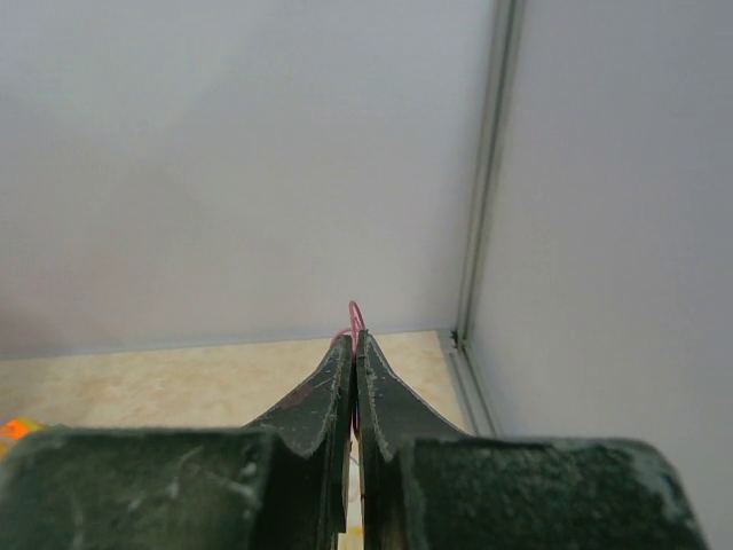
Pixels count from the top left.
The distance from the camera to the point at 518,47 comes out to 64.1 centimetres.
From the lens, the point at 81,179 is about 72.9 centimetres away.
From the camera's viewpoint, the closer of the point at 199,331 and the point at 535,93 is the point at 535,93.
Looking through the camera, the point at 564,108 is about 53.0 centimetres away.
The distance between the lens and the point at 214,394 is 82.8 centimetres.
